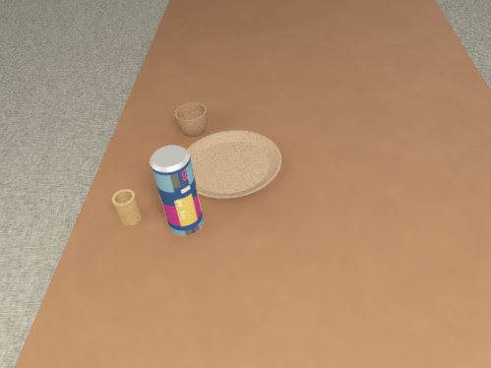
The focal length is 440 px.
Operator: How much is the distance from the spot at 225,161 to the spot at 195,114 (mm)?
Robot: 140
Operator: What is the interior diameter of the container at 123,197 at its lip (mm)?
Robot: 26
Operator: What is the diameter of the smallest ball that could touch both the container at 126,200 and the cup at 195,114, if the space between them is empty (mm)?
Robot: 186
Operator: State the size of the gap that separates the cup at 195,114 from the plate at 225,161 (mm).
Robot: 20
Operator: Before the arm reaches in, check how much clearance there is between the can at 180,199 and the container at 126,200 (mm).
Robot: 49
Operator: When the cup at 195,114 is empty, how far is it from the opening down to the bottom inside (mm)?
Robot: 35
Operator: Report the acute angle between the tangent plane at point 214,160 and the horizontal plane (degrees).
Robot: 0
